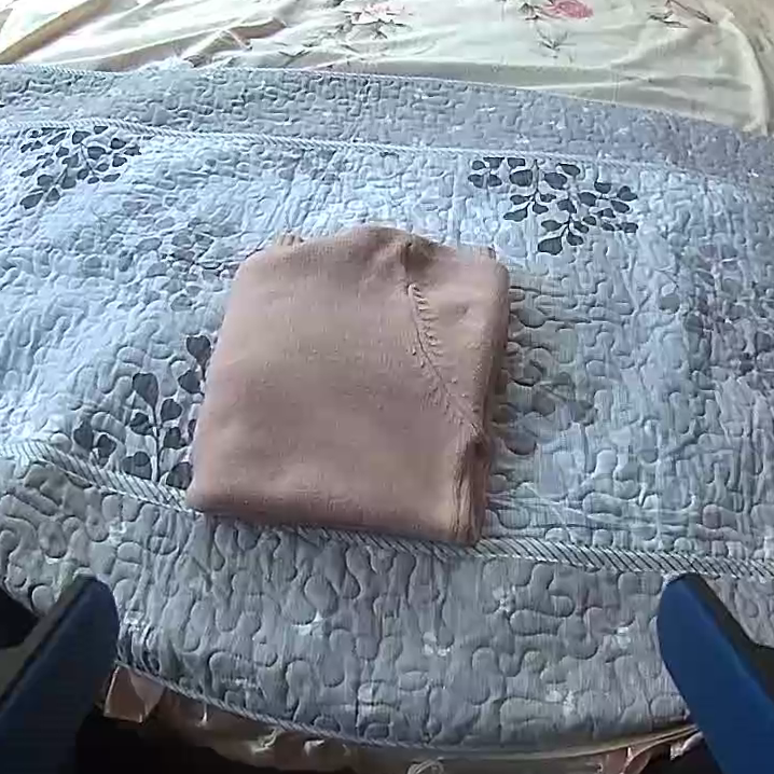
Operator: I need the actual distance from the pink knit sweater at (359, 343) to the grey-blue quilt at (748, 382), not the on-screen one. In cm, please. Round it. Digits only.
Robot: 35
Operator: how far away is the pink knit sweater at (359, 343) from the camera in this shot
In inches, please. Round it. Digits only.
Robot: 20
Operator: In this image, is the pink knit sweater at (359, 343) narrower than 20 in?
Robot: Yes.
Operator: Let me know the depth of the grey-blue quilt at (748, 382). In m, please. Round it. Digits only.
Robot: 0.54
